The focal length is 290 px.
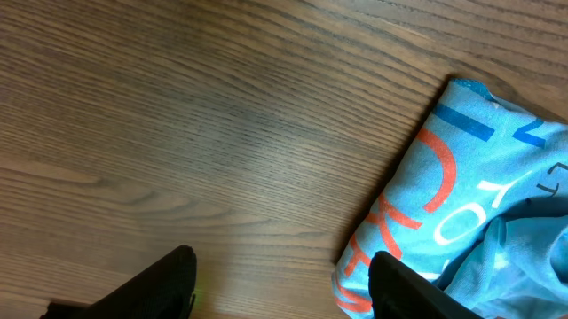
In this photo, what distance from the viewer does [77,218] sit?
0.242m

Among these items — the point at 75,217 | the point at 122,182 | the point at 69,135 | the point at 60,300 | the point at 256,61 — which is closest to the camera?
the point at 256,61

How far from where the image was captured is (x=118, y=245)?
0.262 metres

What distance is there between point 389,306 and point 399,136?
0.437 feet

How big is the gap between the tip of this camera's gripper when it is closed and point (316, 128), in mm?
111

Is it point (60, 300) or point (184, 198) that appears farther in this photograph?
point (60, 300)

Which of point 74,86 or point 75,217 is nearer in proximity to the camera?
point 74,86

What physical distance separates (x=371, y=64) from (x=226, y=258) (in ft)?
0.681

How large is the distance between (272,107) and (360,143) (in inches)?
2.55

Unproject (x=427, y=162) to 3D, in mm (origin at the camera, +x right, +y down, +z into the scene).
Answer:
(87, 2, 176)

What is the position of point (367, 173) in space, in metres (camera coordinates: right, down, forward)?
(0.061, 0.010, 0.210)

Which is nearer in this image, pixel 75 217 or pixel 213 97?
pixel 213 97

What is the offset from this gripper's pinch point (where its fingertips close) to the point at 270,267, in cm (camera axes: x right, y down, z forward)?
(-1.3, 6.9, 18.0)

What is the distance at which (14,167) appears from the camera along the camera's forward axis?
0.694ft

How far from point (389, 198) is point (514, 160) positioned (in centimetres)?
7.5

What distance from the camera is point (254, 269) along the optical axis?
0.279 m

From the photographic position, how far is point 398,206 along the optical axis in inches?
7.45

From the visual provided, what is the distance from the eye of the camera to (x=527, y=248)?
7.38 inches

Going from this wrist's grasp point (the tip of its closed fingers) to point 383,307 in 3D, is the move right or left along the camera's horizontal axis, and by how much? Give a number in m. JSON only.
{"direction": "right", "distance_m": 0.030}

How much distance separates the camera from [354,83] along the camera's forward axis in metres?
0.172

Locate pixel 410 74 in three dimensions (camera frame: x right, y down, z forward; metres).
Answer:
(0.074, -0.050, 0.169)

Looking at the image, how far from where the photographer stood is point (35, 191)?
0.225 meters

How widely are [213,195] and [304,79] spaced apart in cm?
11.5

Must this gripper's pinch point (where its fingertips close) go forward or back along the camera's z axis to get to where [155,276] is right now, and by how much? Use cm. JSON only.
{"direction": "back", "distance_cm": 2.5}

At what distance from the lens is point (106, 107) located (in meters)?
0.184

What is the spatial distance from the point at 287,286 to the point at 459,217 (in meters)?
0.179

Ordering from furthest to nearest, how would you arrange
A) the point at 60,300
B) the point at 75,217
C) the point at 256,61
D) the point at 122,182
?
the point at 60,300
the point at 75,217
the point at 122,182
the point at 256,61
